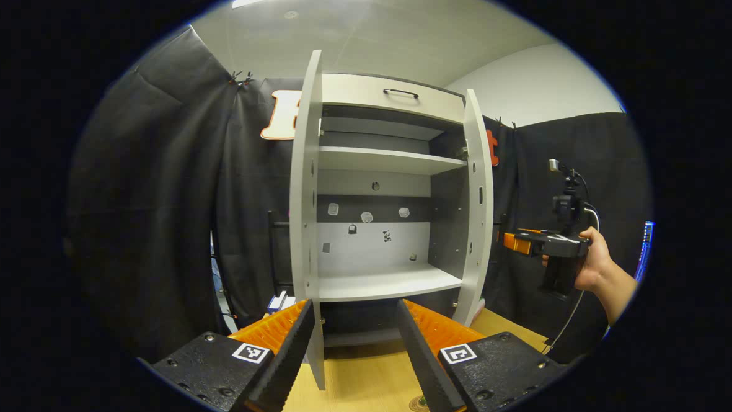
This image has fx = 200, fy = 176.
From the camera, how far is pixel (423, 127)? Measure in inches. 25.7 inches
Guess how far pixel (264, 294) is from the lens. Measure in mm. 720 millimetres
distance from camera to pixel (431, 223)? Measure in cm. 81.6 centimetres
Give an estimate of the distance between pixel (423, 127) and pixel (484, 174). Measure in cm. 31.7 centimetres
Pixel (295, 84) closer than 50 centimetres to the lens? No
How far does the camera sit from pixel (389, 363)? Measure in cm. 48.3 centimetres
